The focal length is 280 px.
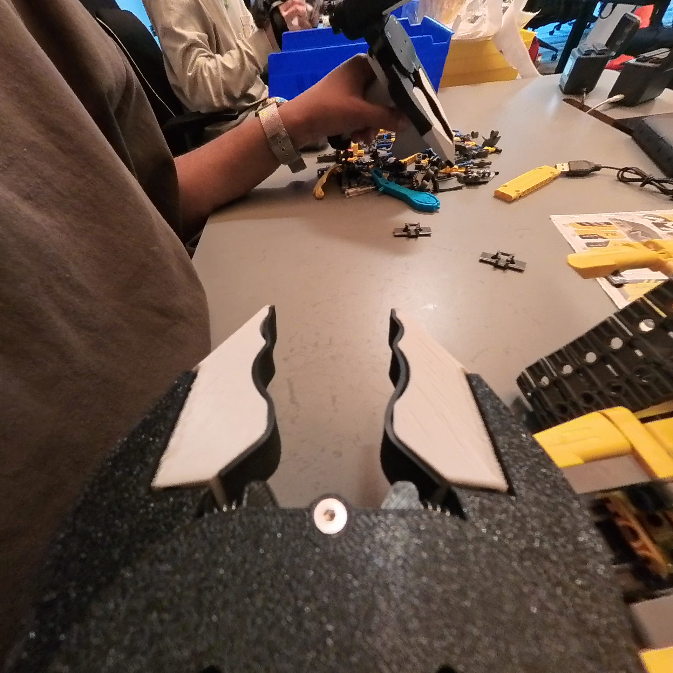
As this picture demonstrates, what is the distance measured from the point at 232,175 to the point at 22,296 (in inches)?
11.44

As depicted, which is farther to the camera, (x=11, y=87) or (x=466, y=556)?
(x=11, y=87)

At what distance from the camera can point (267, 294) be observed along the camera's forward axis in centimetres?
26.0

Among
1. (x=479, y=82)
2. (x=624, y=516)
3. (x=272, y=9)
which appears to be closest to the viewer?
(x=624, y=516)

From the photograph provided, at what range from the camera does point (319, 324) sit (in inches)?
9.20

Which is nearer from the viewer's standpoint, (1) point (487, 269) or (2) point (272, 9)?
(1) point (487, 269)

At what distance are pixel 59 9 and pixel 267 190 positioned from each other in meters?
0.219

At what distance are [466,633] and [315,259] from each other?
10.91 inches

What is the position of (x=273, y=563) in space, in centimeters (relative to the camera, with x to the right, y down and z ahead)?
(-1.0, 3.7, 4.6)

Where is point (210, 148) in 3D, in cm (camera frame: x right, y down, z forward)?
(-15.5, -23.2, 34.8)

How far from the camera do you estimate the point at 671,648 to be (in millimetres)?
68

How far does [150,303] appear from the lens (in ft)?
0.636

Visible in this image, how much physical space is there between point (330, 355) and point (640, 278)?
10.50 inches

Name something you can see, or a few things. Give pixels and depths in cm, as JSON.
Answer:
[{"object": "black tracked model", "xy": [600, 364], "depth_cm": 12.8}]

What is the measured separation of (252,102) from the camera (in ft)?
2.639

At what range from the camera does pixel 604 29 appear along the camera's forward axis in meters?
2.035

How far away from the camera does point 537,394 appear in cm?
15.4

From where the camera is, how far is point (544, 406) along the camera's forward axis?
0.152 meters
